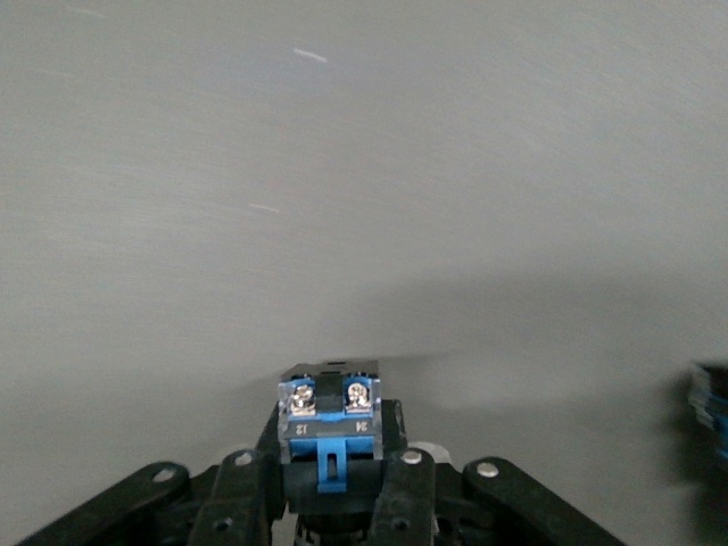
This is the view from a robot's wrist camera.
(1) Please tell me the depth of the black-and-blue button at <331, 437> as seen from the camera. Answer in a sentence.
Solution: The picture puts the black-and-blue button at <331, 437> at a depth of 11.8 cm.
(2) Depth reading at pixel <406, 213>? Tell me briefly.
Solution: The camera is separated from pixel <406, 213> by 16.9 cm.
(3) How far is the black-and-blue button at <331, 437> from pixel <406, 213>? Tell me briefly.
Solution: The black-and-blue button at <331, 437> and pixel <406, 213> are 8.8 cm apart.
(4) Figure out whether pixel <656, 447> or pixel <530, 502> is nearer the camera. Answer in a sentence.
Solution: Looking at pixel <530, 502> and pixel <656, 447>, the camera sits closer to pixel <530, 502>.
(5) Estimate the distance that separates pixel <470, 509> and pixel <530, 502>. Tell me briefly.
Solution: The distance from pixel <470, 509> to pixel <530, 502> is 1.5 cm.
(6) Which one is less deep in the scene, pixel <470, 509> or pixel <506, 402>? Answer in a sentence.
Solution: Comparing pixel <470, 509> and pixel <506, 402>, the smaller distance from the camera belongs to pixel <470, 509>.
(7) i need the depth for pixel <71, 506>
Answer in a sentence.
Solution: The estimated depth of pixel <71, 506> from the camera is 17.4 cm.
